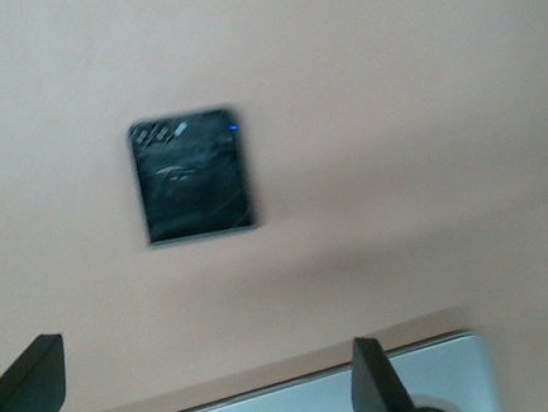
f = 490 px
Measured from the camera, the surface at <344, 199> is 0.34 metres away.
Measured from the camera, the surface at <172, 71> is 0.31 metres away.
Measured from the camera, the surface at <527, 238> is 0.35 metres away.
Measured from the camera, the surface at <8, 214> is 0.32 metres away.
